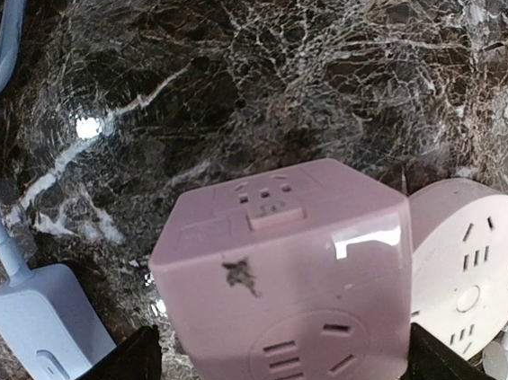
Prompt: What is the vertical displacement of the pink socket cube seen at <280, 267> from the gripper axis in the tool frame?
1) 0.047 meters up 2) 0.047 meters down
Response: 1

